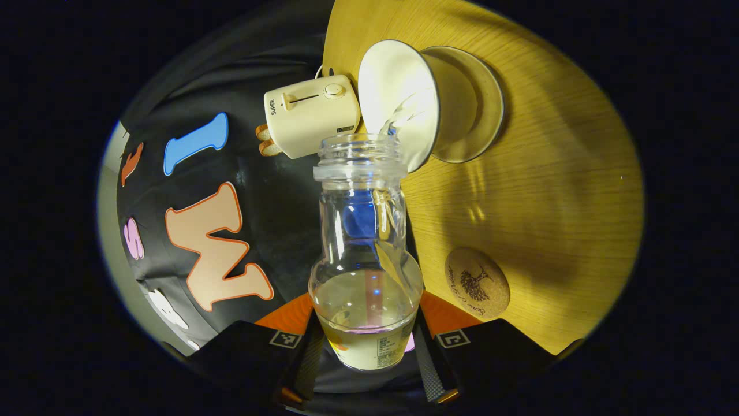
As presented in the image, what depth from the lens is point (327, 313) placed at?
0.080 m

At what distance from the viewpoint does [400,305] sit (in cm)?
7.8

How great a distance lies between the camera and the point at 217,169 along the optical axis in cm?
39.0

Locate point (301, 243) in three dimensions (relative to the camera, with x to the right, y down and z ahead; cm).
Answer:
(-18.5, 9.7, 47.1)

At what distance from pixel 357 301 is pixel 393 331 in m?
0.029

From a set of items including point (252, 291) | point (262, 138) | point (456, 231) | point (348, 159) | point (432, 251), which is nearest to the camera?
point (348, 159)

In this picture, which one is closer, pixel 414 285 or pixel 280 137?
pixel 414 285

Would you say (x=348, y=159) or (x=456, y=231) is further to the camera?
(x=456, y=231)

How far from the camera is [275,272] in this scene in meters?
0.439

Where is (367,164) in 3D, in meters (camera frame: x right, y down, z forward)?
(-0.001, -0.021, 0.071)

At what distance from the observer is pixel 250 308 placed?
394mm

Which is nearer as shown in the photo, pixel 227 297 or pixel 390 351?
pixel 390 351

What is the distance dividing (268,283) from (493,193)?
1.783ft

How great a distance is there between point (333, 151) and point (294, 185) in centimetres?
45.6

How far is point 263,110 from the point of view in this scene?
0.411 metres

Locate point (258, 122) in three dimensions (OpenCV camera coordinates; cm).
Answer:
(-32.8, -30.3, 41.6)

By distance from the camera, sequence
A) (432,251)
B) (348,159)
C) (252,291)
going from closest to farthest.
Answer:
1. (348,159)
2. (432,251)
3. (252,291)

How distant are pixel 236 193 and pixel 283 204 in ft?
0.495

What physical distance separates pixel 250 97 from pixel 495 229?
2.216 ft

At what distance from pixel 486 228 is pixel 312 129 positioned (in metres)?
0.297

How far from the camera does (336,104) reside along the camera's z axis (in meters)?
0.256

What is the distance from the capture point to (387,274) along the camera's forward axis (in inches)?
3.14

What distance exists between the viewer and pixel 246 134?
408 millimetres
